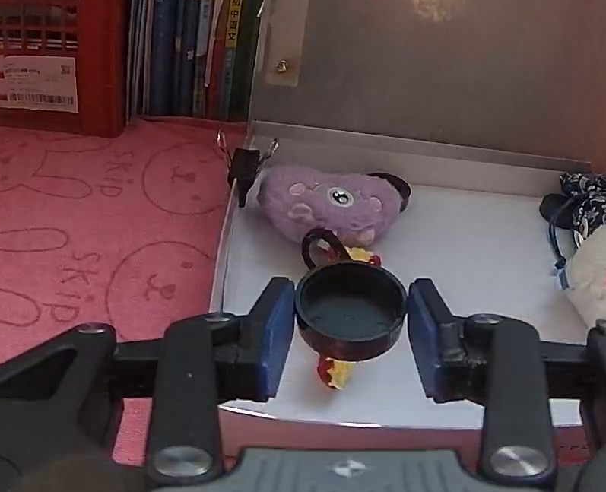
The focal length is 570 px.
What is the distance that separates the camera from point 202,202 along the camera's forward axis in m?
0.352

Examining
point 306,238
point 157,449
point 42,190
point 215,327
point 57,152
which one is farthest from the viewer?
point 57,152

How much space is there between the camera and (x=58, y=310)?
0.264m

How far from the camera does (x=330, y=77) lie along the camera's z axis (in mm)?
375

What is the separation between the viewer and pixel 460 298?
30.8 cm

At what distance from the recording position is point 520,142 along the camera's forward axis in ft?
1.292

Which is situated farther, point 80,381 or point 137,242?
point 137,242

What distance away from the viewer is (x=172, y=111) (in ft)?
1.376

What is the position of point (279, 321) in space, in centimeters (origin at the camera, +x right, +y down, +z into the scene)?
(-0.5, 1.7, 12.5)

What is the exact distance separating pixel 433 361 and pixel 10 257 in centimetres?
25.7

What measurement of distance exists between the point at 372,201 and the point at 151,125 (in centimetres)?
19.0

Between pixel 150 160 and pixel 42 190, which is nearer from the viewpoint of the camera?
pixel 42 190

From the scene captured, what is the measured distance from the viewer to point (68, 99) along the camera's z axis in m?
0.382

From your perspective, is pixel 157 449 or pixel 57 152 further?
pixel 57 152

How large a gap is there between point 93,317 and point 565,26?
0.366 m

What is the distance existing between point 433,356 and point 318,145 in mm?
280

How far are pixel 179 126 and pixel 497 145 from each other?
23.5 cm

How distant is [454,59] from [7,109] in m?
0.336

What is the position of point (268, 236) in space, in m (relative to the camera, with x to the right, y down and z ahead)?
(-0.020, -0.005, 0.323)

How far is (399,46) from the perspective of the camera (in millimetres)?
370

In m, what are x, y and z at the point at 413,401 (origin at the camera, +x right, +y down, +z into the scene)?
(0.049, 0.072, 0.251)

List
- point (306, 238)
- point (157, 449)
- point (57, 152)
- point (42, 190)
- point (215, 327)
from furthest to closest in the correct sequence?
1. point (57, 152)
2. point (42, 190)
3. point (306, 238)
4. point (215, 327)
5. point (157, 449)

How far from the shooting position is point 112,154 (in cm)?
37.8
